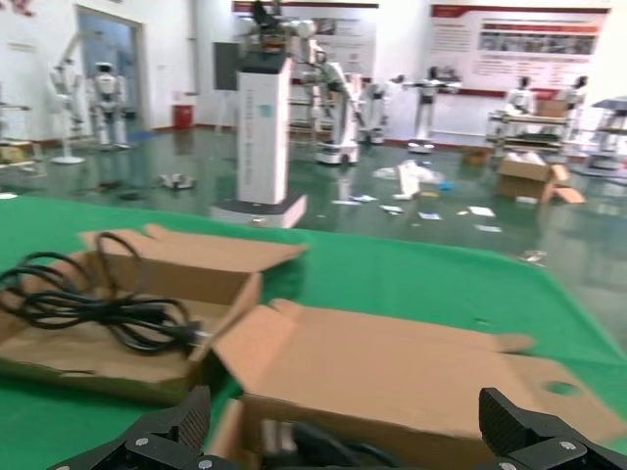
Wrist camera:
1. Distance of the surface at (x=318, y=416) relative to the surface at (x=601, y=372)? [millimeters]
About 348 mm.
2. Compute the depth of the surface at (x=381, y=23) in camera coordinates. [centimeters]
About 606.2 cm.
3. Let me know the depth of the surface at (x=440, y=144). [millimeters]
About 6375 mm.
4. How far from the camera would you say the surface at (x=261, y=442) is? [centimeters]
About 28.8 cm.
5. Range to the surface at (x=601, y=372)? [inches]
About 16.6 in.
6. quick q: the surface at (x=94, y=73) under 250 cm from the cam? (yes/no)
No.
